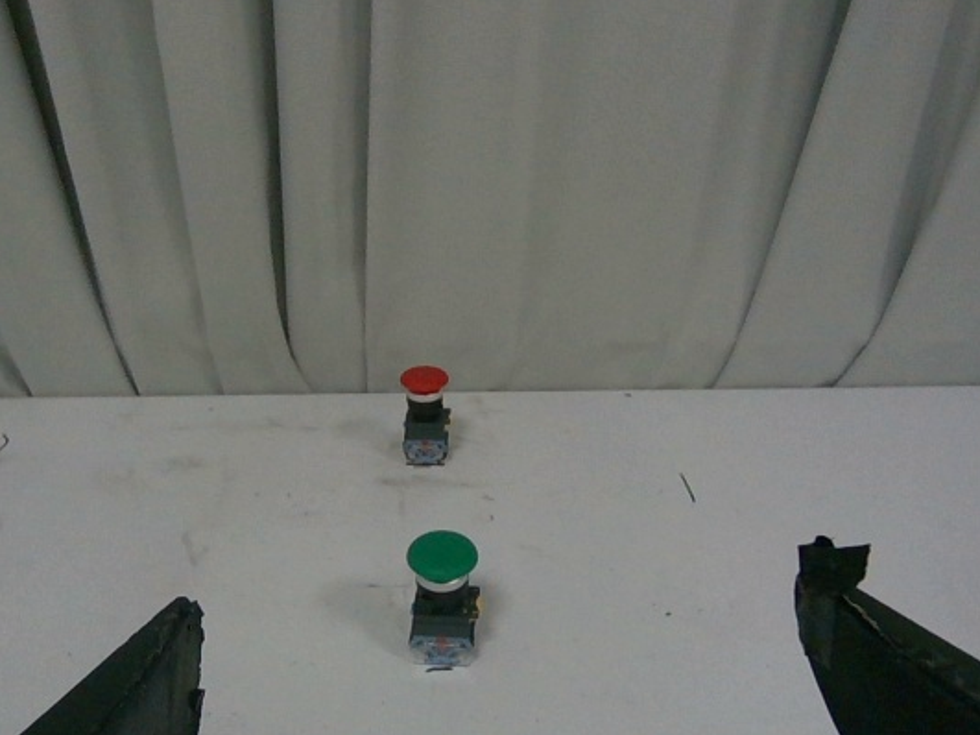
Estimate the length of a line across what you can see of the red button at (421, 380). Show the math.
Real size ≈ 3.6 cm
Endpoints: (401, 380), (447, 380)
Apparent size = 447 − 401 = 46 px
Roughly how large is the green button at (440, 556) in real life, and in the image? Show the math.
Real size ≈ 3.8 cm
Endpoints: (406, 556), (477, 556)
Apparent size = 477 − 406 = 71 px
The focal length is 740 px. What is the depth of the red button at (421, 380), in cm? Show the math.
Distance from the camera = focal length × real size / apparent size = 740 × 3.6 / 46 = 57.9 cm
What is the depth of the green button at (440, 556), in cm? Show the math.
Distance from the camera = focal length × real size / apparent size = 740 × 3.8 / 71 = 39.6 cm
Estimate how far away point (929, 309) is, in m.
0.645
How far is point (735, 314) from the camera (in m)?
0.657
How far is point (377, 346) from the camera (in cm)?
67.9
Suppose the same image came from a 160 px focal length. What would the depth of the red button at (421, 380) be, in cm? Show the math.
Distance from the camera = focal length × real size / apparent size = 160 × 3.6 / 46 = 12.5 cm
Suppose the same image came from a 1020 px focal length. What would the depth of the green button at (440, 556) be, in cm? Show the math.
Distance from the camera = focal length × real size / apparent size = 1020 × 3.8 / 71 = 54.6 cm
